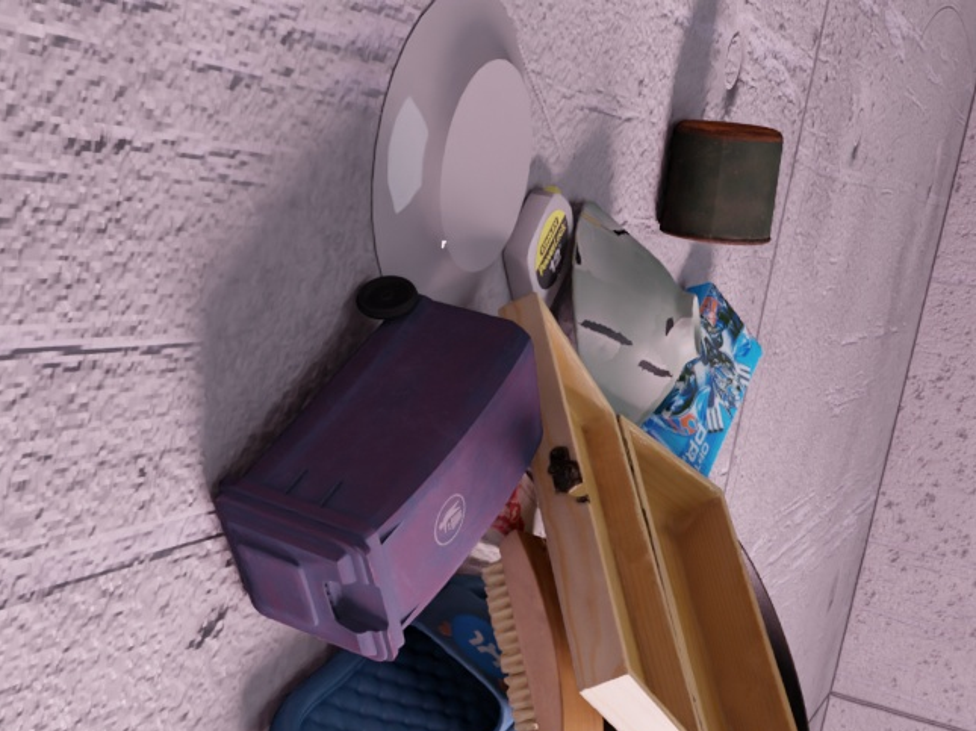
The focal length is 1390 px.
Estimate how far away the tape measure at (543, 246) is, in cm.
83.7
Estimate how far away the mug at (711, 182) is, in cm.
104.8
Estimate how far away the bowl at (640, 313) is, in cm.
90.9
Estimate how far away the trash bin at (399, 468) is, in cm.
64.4
